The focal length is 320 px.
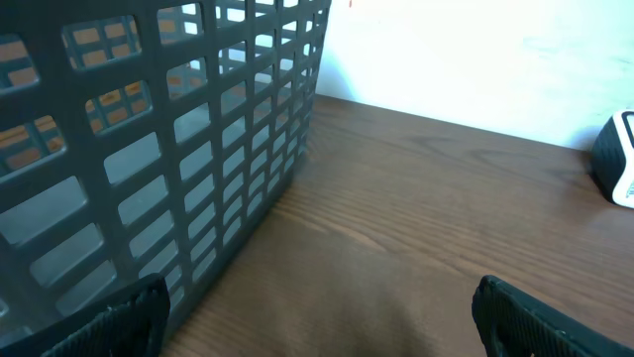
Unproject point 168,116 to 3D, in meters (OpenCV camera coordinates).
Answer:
(-0.067, -0.028, 0.142)

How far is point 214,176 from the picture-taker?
0.197m

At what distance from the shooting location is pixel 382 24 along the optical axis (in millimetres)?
541

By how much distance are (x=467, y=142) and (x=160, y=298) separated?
0.533 m

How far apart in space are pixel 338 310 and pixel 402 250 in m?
0.098

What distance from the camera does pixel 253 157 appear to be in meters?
0.247

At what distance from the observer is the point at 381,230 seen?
348mm

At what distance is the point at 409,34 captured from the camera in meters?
0.535

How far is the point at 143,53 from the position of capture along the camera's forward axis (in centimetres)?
11.9

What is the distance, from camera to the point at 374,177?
1.407 feet

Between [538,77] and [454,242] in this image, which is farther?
[538,77]

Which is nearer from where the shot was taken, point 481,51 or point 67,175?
point 67,175

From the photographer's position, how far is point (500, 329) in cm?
8.2

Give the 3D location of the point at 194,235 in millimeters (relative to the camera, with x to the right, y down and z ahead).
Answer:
(-78, 35, 201)

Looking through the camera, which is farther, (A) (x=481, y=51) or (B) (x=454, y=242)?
(A) (x=481, y=51)

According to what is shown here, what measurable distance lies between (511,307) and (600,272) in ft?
1.139

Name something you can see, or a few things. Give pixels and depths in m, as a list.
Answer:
- white wall [476,59]: 0.518 m

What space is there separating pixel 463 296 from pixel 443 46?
407mm
